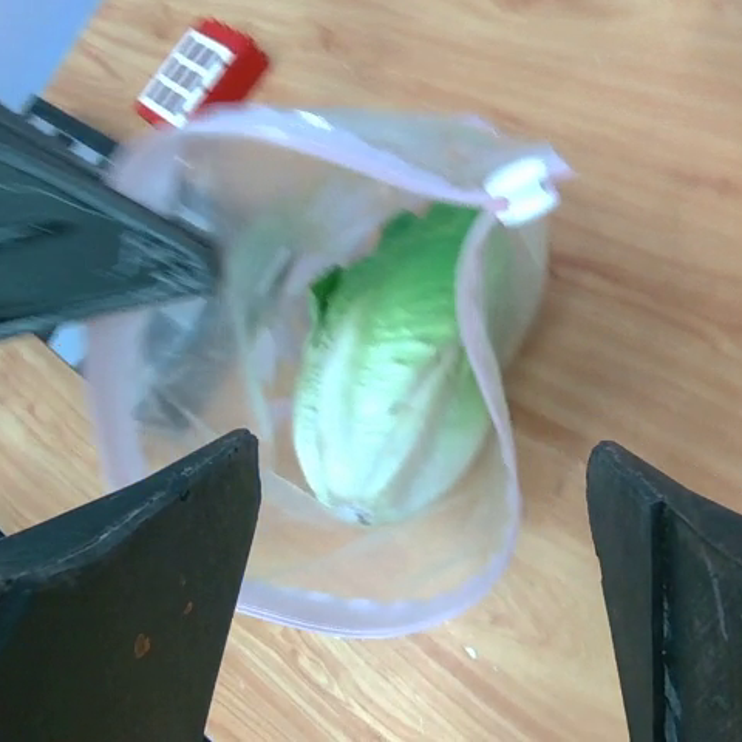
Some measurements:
The gap between the jaw tips and the cabbage at (x=394, y=371) is about 135mm.
